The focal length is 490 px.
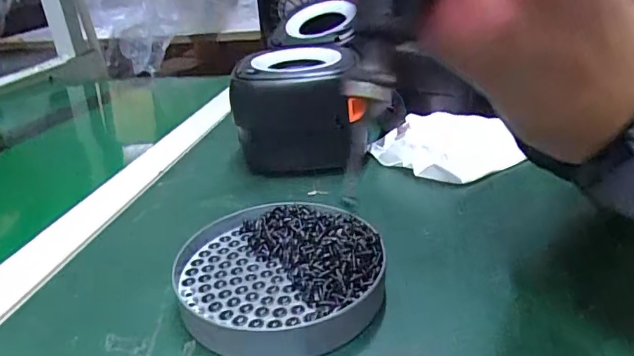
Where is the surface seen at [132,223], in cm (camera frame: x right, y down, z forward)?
(-13.1, 3.2, 34.9)

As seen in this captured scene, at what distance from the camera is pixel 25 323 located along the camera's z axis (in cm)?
26.0

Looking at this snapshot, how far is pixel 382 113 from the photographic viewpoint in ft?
1.33

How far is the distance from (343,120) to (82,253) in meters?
0.21

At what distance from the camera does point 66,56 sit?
3.013ft

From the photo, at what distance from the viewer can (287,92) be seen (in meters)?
0.37

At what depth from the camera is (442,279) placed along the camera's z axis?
0.922 ft

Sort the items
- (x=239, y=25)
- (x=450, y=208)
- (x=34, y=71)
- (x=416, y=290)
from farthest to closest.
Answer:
(x=239, y=25)
(x=34, y=71)
(x=450, y=208)
(x=416, y=290)

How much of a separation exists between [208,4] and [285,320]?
0.91 m

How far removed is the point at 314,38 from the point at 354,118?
133 mm

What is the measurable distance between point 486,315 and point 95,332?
0.660 feet

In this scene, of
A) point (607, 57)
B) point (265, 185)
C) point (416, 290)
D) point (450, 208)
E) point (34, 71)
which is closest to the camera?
point (607, 57)

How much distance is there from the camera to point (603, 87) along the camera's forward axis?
0.19 metres

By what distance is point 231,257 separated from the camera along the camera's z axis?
0.29 m

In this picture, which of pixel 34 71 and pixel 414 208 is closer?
pixel 414 208

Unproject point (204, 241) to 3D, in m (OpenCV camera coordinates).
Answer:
(-0.069, 0.039, 0.301)

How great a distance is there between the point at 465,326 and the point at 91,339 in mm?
189

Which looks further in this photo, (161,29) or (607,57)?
(161,29)

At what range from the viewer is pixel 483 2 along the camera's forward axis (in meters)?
0.15

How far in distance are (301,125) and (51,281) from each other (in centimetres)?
20.6

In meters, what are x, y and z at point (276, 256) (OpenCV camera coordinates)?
(-0.023, 0.044, 0.279)

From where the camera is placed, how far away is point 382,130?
16.70 inches

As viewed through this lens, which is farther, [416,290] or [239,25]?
[239,25]
